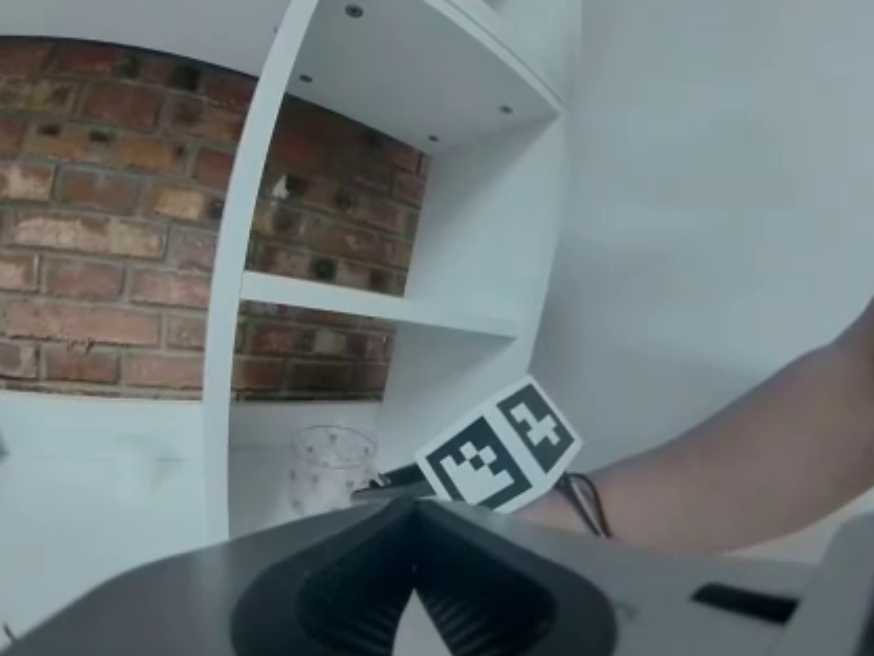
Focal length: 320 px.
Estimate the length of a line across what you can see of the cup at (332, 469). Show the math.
True size: about 8.1 cm
Edges: (290, 469), (372, 469)
Size in pixels = 372 - 290 = 82 px
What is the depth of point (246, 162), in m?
0.145
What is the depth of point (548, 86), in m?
0.260
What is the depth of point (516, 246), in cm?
32.8
